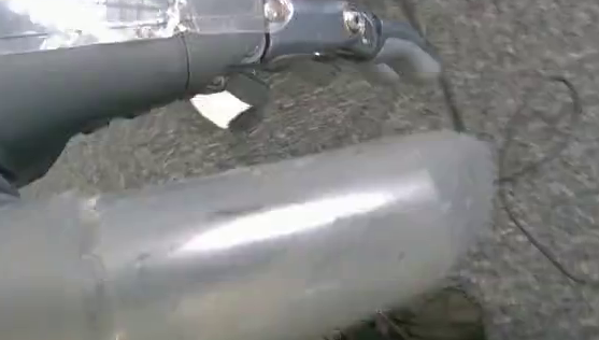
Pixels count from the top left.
Query: Which is closest to the camera between the point at [173, 154] and the point at [588, 137]?
Result: Should be the point at [588, 137].
Query: Work out how far the point at [459, 59] is from the camera's viewpoint. Report lengths in centimeters.
Result: That's 45.2 cm.
Query: Depth reading at the point at [443, 328], in centimeters?
Result: Estimated at 44.2 cm.
Query: Please report the distance between the lens and the point at [488, 118]. Report lengths in centimeters.
Result: Close to 43.9 cm.
Query: Kindly provide the distance between the point at [588, 137] and the point at [173, 154]. Report lengths in centimeters.
Result: Roughly 47.7 cm in a straight line.
Query: Need depth of the point at [567, 89] from the camera. Report lengths in centimeters.
Result: Approximately 40.8 cm.
